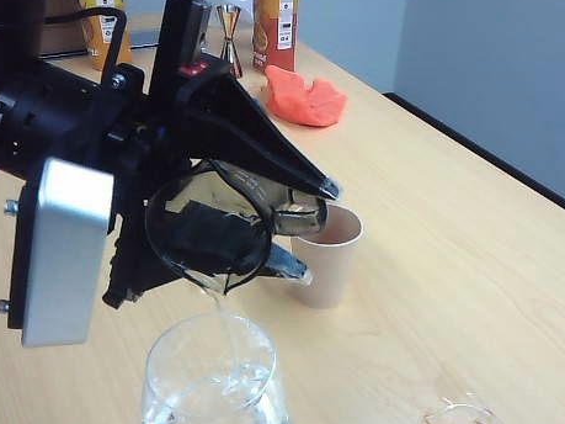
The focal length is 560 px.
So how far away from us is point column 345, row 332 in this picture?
56.3 cm

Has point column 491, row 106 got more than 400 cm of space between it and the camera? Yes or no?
no

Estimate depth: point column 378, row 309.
59.0 cm

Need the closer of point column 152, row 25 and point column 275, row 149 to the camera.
point column 275, row 149

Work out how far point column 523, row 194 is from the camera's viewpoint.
78.6 cm

